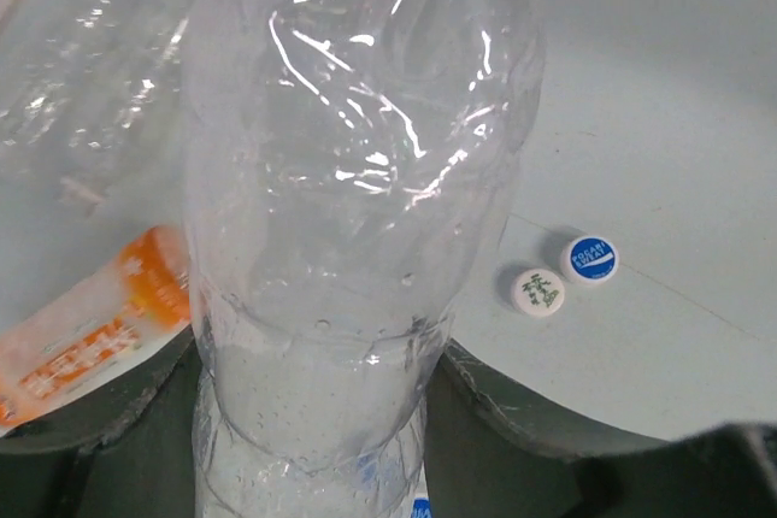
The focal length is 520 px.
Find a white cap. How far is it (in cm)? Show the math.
Pixel: (539, 287)
Endpoints: (511, 293), (564, 293)
Apparent span = 564 - 511 = 53 px
Actual span: about 3.0 cm
Depth = focal length * actual span / apparent span = 520 * 3.0 / 53 = 29.4 cm
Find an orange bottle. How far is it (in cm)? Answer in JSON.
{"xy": [95, 331], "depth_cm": 32.2}
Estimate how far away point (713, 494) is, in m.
0.037
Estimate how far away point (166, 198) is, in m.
0.389
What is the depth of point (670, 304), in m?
0.302
